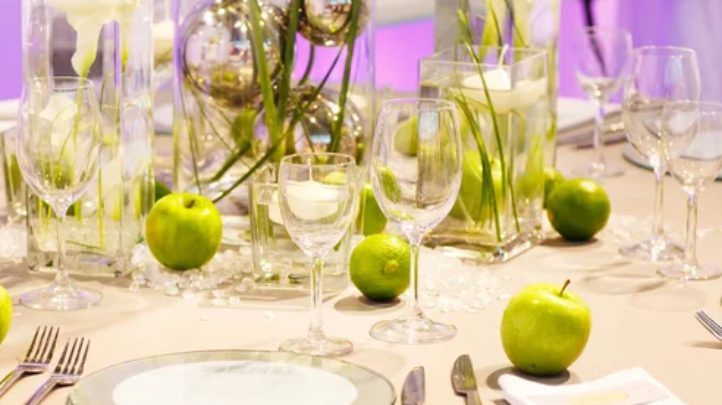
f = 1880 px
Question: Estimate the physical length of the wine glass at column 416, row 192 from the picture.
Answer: Approx. 0.23 m

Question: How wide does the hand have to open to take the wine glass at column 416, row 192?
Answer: Approx. 0.08 m

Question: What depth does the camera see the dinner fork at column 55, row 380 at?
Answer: Approx. 1.65 m

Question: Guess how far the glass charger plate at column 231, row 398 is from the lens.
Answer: Approx. 1.60 m

